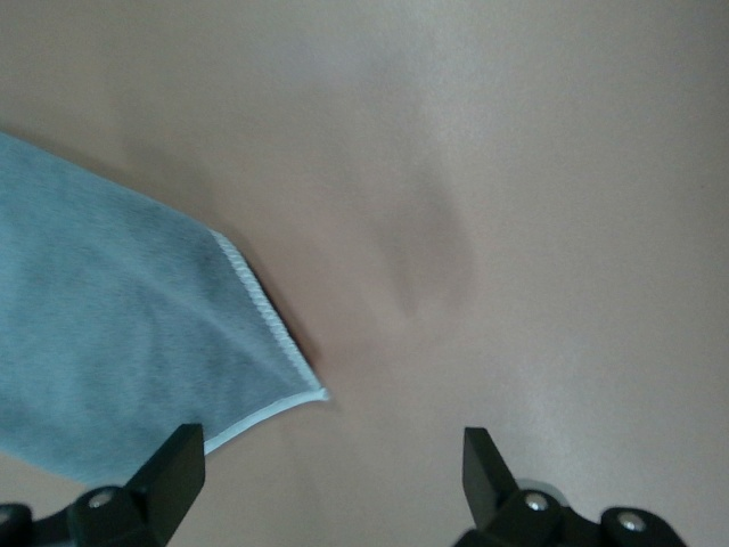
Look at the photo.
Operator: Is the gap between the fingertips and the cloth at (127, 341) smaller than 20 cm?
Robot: Yes
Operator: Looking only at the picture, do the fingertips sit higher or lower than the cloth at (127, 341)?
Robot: Lower
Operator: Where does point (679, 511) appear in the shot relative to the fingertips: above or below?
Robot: Below
